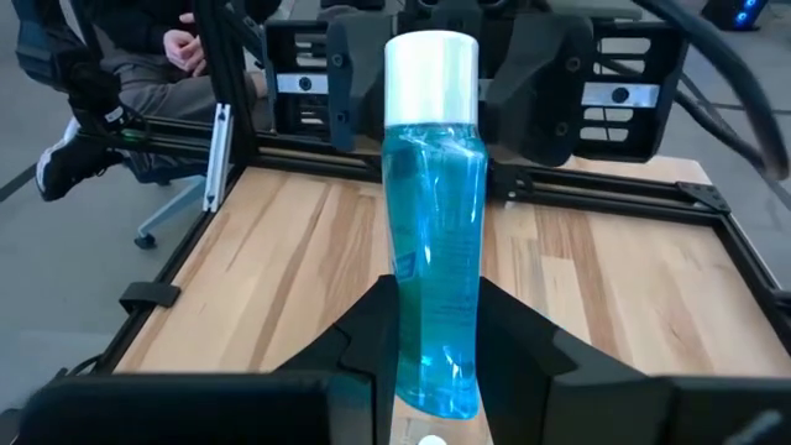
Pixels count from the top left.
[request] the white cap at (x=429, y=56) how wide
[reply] 0.022 meters
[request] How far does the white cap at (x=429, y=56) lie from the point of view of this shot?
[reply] 0.091 meters
